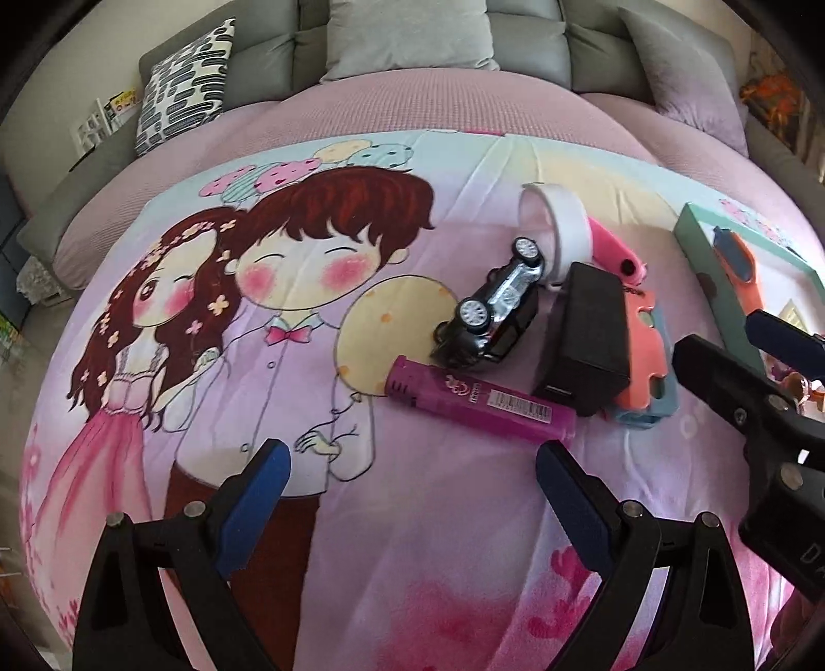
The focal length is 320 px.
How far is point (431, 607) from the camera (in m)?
0.088
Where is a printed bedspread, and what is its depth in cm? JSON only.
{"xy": [262, 297], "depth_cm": 16.4}
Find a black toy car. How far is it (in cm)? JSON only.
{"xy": [491, 320], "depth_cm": 11.5}
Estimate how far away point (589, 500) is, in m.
0.072
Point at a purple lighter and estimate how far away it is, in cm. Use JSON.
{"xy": [485, 406], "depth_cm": 11.5}
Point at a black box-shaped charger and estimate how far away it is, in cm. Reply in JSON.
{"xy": [586, 357], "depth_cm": 9.2}
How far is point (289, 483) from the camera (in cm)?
11.4
